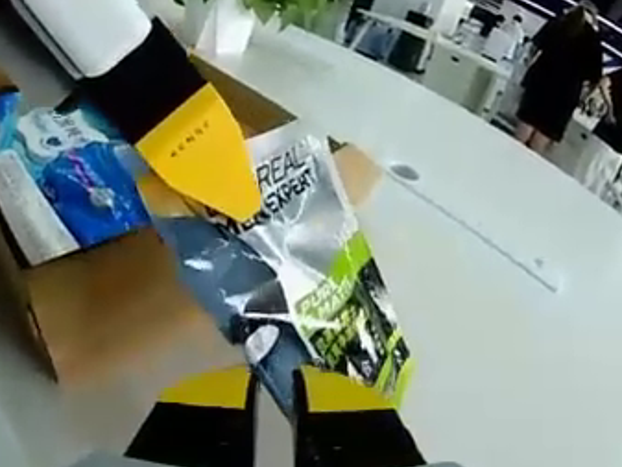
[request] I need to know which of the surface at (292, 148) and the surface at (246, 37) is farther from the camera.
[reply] the surface at (246, 37)
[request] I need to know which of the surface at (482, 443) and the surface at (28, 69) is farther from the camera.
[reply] the surface at (482, 443)
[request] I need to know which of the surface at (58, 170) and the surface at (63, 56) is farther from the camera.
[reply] the surface at (58, 170)
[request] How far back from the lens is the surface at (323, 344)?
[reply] about 139 millimeters
